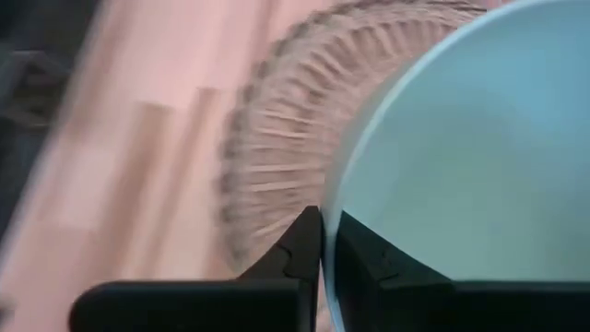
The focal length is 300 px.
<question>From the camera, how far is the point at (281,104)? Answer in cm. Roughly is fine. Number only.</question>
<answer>25</answer>
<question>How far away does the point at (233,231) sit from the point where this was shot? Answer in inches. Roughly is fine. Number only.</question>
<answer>9</answer>
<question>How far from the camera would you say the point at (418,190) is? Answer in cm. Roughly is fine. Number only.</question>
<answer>13</answer>
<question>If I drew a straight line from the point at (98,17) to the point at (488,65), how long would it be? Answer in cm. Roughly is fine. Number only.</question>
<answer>29</answer>
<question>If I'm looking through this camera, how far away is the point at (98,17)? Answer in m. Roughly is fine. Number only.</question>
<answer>0.25</answer>
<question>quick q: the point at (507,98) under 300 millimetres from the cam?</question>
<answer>Yes.</answer>
